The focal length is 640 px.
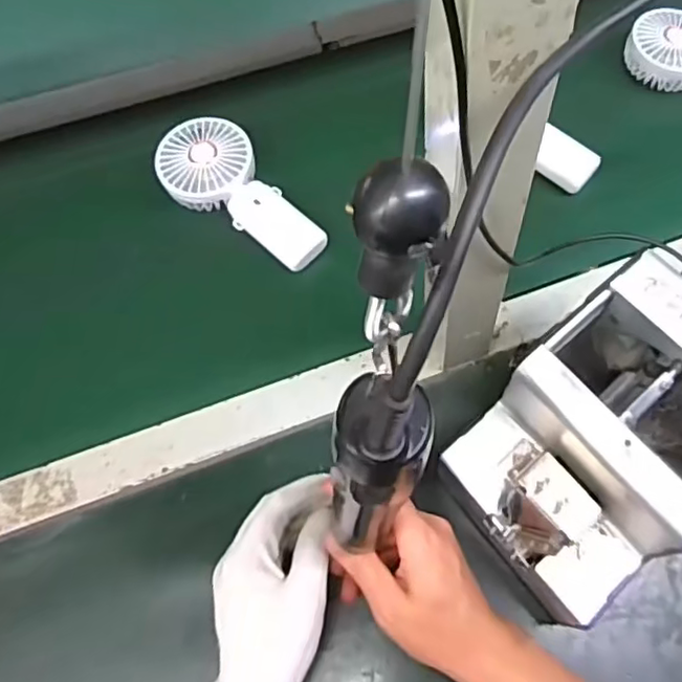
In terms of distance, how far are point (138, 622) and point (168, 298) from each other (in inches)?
14.58

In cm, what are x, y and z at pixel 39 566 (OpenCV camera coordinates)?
(-20.7, 14.8, 50.4)

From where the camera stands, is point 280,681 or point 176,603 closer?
point 280,681

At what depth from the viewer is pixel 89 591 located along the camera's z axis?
49.6cm

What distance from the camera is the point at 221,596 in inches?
17.07

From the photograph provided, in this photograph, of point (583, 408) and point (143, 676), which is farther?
point (143, 676)

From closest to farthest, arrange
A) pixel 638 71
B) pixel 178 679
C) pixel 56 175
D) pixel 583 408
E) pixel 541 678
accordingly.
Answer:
1. pixel 583 408
2. pixel 541 678
3. pixel 178 679
4. pixel 638 71
5. pixel 56 175

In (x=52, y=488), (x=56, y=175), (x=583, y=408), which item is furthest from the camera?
(x=56, y=175)

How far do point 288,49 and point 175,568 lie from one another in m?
0.510

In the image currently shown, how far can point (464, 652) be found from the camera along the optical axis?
1.333ft

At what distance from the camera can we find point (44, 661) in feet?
1.590

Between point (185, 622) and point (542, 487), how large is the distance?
26.0 cm

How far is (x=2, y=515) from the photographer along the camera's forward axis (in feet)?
1.703

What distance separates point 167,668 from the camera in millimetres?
477

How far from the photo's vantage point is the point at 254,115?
70.4 cm

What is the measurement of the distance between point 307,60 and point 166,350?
36.8 centimetres

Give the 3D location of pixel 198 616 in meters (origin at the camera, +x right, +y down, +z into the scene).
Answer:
(-0.093, 0.178, 0.485)

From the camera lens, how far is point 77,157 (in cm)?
71.7

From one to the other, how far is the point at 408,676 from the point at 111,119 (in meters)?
0.602

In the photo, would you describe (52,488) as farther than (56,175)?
No

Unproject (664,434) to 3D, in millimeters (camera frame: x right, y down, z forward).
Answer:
(224, 60, 439)

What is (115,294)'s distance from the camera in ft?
2.479

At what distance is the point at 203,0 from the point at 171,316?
1.277ft
